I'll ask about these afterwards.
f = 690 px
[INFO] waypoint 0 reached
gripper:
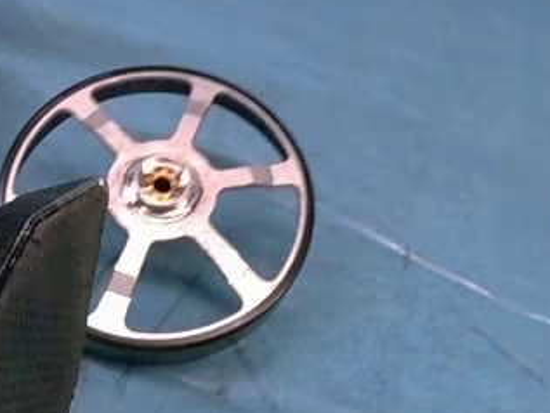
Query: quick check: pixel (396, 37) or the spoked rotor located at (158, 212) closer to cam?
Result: The spoked rotor located at (158, 212)
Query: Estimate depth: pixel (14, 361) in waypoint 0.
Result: 6.9 cm
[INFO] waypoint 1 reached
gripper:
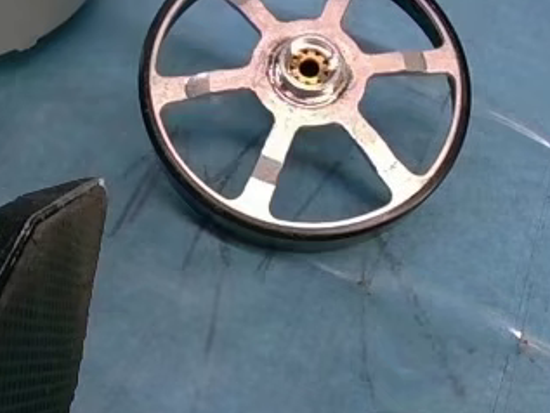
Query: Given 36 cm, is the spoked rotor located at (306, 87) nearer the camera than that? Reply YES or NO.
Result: YES
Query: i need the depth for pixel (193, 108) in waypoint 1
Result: 19.7 cm
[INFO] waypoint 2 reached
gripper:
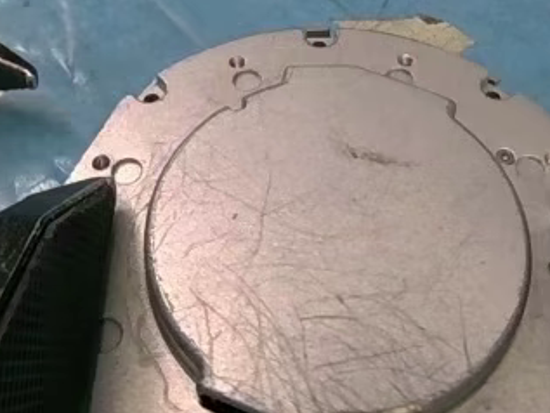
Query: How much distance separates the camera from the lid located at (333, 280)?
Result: 8.9 cm
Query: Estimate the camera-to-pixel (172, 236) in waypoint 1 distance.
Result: 17.4 cm
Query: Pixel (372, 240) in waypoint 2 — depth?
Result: 9.3 cm
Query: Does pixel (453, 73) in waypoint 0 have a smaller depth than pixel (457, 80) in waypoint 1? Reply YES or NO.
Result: NO
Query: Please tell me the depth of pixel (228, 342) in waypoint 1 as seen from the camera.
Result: 16.2 cm
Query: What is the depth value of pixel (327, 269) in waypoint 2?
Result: 9.0 cm
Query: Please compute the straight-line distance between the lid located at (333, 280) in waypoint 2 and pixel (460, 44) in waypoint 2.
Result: 11.6 cm
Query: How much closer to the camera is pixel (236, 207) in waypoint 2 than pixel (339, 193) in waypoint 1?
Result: 9.2 cm
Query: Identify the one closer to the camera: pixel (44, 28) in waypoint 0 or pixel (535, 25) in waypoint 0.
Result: Pixel (44, 28) in waypoint 0
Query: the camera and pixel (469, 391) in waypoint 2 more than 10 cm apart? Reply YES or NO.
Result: NO
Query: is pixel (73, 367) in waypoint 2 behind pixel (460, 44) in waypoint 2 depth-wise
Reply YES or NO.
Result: NO
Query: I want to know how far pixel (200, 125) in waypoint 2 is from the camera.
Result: 10.6 cm
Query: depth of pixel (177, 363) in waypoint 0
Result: 18.1 cm
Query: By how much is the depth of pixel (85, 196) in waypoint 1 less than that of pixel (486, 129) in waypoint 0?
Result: 18.9 cm
